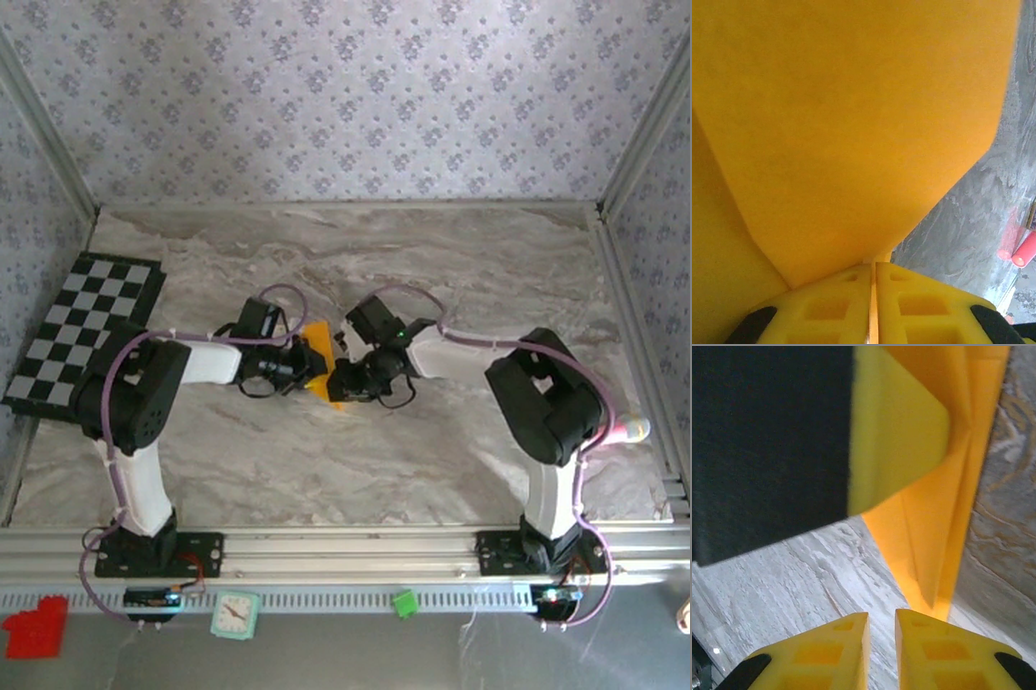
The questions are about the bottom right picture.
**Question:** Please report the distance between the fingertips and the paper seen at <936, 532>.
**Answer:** 1.4 in

